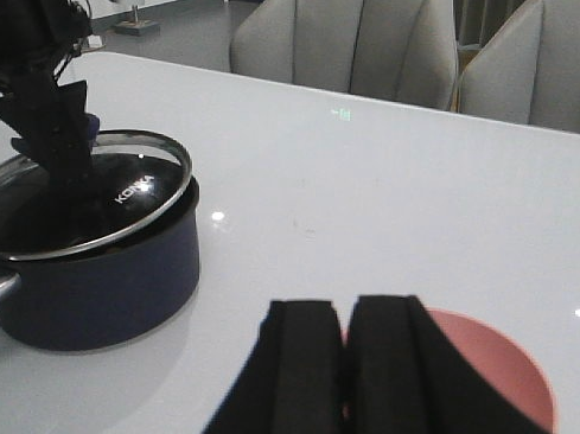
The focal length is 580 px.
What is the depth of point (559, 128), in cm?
109.1
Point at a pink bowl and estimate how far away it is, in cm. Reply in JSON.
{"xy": [501, 368], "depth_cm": 36.7}
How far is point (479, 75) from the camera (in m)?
1.052
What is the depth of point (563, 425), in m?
0.384
